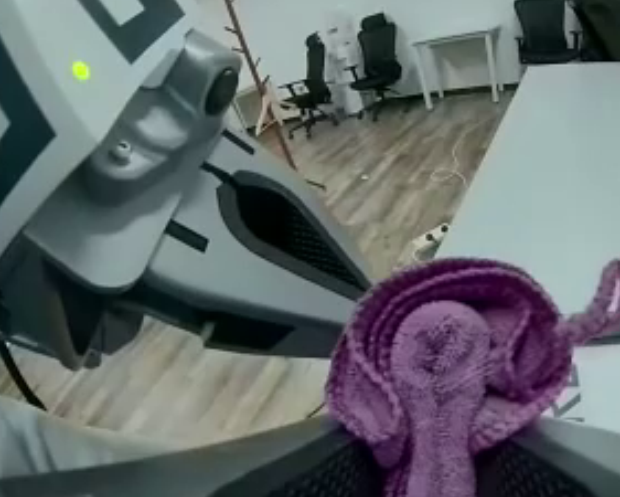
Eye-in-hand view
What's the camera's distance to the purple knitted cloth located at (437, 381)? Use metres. 0.08m
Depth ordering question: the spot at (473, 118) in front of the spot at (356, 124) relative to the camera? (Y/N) Y
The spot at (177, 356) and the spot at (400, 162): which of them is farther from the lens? the spot at (400, 162)
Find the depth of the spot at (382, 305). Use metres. 0.10m
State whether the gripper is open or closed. Open
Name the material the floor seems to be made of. Wood or wood-look planks
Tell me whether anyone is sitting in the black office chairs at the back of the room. No, they're empty.
